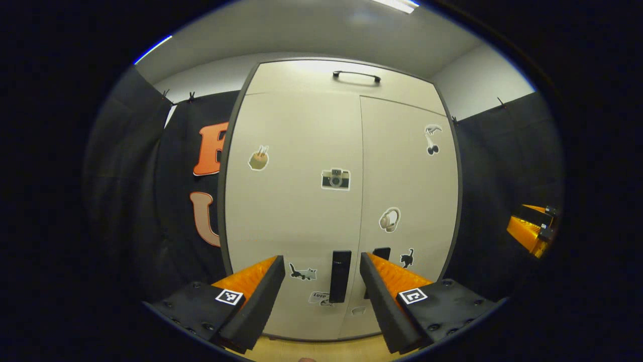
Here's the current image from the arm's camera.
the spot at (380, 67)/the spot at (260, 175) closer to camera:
The spot at (260, 175).
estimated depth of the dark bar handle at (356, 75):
382mm.
